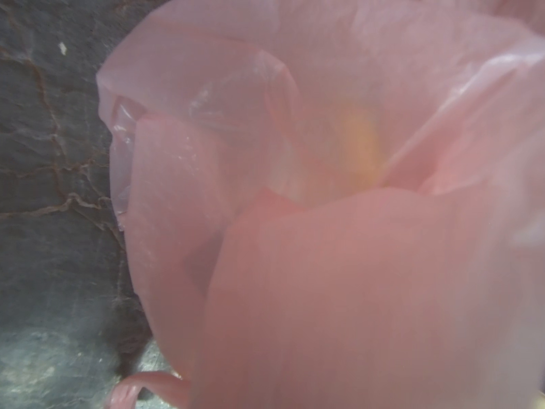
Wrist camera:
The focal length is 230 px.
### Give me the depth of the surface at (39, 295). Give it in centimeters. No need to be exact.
I'd say 12 centimeters.

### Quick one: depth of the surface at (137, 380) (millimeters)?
Around 118 millimeters.

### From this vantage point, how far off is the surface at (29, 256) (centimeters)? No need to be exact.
That's 12 centimeters.

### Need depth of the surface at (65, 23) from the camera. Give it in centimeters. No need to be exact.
Around 13 centimeters.

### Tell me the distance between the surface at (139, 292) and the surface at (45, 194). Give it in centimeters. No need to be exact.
About 6 centimeters apart.

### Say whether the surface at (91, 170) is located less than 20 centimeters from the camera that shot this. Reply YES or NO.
YES

